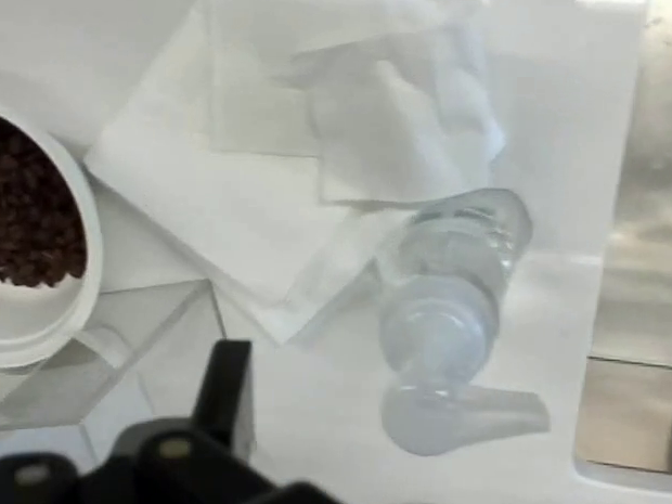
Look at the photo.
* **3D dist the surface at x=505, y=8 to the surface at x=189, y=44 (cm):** 15.5
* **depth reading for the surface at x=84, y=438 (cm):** 31.5
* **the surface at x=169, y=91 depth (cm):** 40.9
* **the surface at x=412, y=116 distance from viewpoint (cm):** 36.5
